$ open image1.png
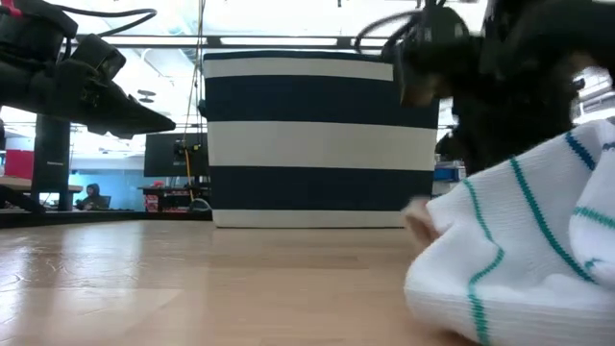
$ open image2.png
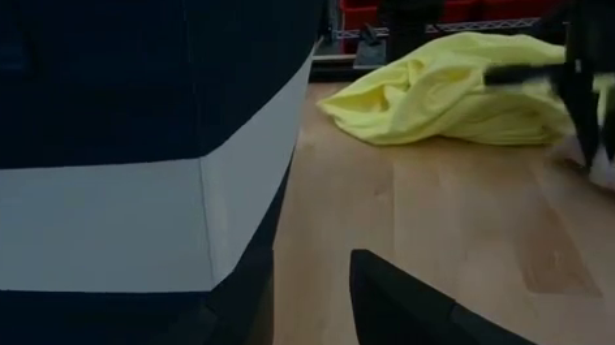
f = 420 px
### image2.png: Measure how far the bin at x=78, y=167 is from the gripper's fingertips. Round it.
approx. 9cm

